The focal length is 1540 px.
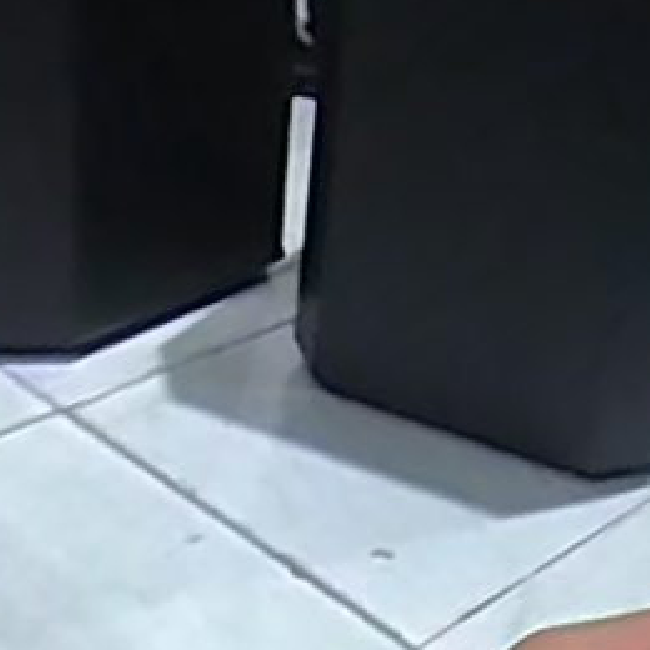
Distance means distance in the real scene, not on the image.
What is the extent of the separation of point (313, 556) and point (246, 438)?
0.149 meters

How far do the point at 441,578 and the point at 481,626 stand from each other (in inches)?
2.37

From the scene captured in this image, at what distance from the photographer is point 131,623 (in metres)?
1.046

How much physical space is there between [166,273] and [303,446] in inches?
9.00

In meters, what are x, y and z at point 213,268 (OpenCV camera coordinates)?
(-0.101, -0.051, 1.419)

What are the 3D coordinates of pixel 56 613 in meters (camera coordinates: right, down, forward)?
(-0.179, 0.193, 1.047)

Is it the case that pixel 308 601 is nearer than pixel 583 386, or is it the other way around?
pixel 308 601

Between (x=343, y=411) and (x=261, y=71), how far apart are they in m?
0.341

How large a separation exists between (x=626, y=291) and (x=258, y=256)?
44.7 cm

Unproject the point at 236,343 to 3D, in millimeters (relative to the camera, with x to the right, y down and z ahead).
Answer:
(-77, 17, 1355)

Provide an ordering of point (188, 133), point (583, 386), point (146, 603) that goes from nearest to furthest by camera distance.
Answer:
point (146, 603), point (583, 386), point (188, 133)

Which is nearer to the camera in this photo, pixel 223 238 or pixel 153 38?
pixel 153 38

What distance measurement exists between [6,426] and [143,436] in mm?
111

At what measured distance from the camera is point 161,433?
4.082ft

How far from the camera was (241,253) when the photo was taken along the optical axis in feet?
4.780

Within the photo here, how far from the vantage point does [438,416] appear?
124.3cm

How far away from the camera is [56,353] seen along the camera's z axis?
130.3 centimetres

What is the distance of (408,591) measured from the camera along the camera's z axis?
1094 millimetres

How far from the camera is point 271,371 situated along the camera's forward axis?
4.307ft

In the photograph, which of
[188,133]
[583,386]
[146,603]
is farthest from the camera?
[188,133]

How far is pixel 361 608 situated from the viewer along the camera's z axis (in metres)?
1.071

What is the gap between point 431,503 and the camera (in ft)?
3.878

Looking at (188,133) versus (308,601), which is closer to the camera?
(308,601)
